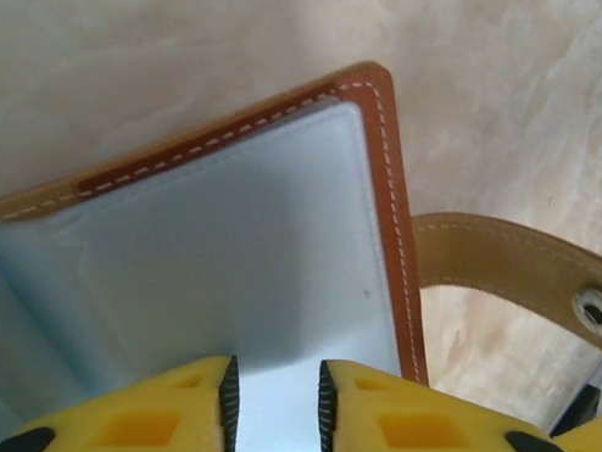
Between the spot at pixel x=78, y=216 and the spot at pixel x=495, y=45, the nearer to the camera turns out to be the spot at pixel x=78, y=216.
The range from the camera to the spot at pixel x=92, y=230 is 70 millimeters.
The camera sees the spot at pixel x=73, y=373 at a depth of 80 millimeters.
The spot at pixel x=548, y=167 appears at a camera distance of 239 millimeters.
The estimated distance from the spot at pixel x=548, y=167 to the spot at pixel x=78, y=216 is 231 millimeters.
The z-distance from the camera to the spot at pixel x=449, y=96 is 161 millimeters.
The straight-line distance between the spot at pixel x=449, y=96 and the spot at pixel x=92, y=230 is 129 millimeters.
